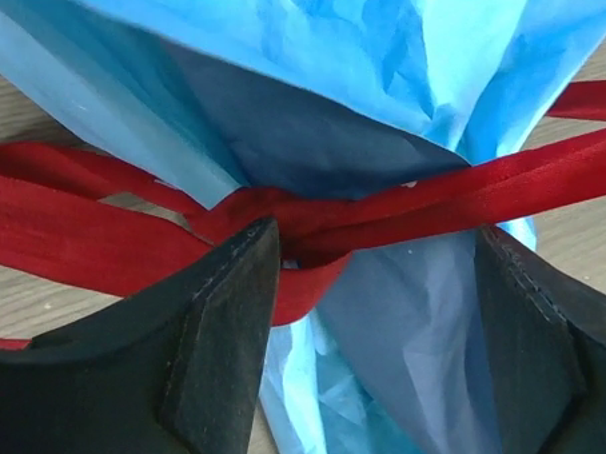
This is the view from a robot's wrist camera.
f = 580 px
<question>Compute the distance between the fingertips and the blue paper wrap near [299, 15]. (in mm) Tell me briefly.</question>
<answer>58 millimetres from the fingertips.</answer>
